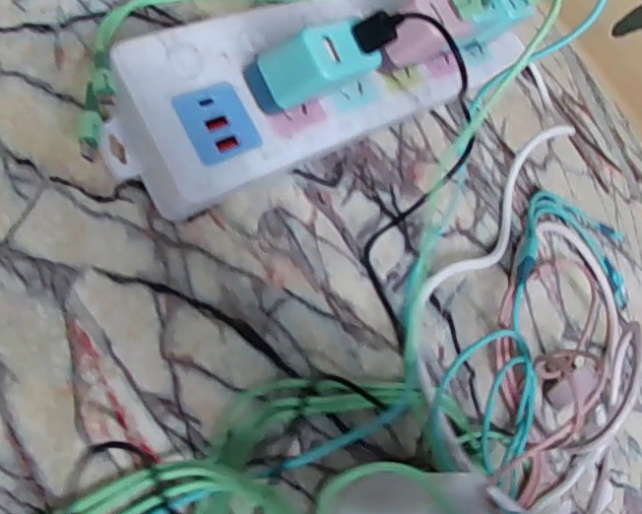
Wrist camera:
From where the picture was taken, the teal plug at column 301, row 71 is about 26.0 centimeters away.
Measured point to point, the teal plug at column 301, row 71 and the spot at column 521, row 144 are 25.5 centimeters apart.
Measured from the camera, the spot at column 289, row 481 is 28.4 centimeters away.
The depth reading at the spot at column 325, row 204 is 33.7 centimeters.
